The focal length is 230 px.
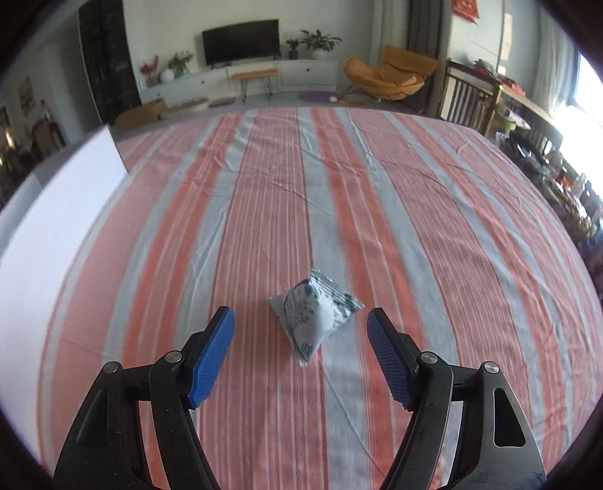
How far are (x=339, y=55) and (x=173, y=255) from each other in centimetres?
278.8

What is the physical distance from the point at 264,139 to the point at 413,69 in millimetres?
2153

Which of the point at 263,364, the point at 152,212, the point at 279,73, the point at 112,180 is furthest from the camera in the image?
the point at 279,73

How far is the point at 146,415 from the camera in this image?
0.362ft

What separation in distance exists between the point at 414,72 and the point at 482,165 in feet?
6.52

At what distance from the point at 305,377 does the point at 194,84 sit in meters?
2.94

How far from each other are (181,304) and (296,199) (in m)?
0.15

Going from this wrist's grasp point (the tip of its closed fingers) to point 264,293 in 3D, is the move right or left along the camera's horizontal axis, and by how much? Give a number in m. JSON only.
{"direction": "left", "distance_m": 0.028}

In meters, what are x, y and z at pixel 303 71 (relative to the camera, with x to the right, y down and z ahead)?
(0.054, -1.938, 1.980)

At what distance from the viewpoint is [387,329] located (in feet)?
0.30

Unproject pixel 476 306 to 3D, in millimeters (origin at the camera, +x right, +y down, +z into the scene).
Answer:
(160, 51, 159)

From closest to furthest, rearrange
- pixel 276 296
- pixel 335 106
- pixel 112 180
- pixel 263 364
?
1. pixel 263 364
2. pixel 276 296
3. pixel 112 180
4. pixel 335 106

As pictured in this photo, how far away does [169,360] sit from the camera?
0.07 metres

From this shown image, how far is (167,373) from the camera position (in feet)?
0.20

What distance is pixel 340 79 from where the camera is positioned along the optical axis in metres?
2.06

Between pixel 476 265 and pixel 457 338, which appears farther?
pixel 476 265

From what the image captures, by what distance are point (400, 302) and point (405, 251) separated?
0.178ft

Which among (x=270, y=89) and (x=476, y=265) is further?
(x=270, y=89)

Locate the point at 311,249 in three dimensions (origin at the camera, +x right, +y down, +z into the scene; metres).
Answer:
(0.011, 0.000, 0.203)

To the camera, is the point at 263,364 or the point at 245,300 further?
the point at 245,300

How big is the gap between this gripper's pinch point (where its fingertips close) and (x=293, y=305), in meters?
0.01

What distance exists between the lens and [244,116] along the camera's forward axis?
0.42 metres

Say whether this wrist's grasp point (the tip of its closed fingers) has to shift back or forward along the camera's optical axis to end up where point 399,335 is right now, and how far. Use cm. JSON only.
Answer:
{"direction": "back", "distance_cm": 4.3}

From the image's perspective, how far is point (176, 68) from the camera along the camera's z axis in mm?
1840

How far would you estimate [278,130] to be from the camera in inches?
14.18

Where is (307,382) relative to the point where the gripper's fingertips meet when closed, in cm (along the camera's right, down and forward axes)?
(0.5, 5.1, 0.6)

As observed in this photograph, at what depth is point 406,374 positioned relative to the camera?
0.07 m
